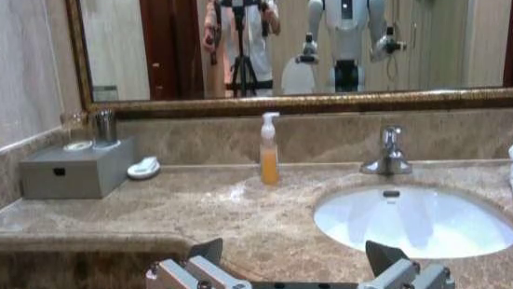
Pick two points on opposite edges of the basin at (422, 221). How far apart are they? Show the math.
Physical size ≈ 46.6 cm
Edge pixels: (314, 221), (510, 221)
Size in the image = 510 - 314 = 196 px
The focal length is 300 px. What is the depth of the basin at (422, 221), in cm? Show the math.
Depth = focal length * physical size / size in the image = 300 * 46.6 / 196 = 71.3 cm
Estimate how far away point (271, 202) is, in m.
0.815
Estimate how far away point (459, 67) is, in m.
2.419
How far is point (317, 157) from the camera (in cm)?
102.2
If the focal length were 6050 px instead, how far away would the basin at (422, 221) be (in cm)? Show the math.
Depth = focal length * physical size / size in the image = 6050 * 46.6 / 196 = 1438.4 cm
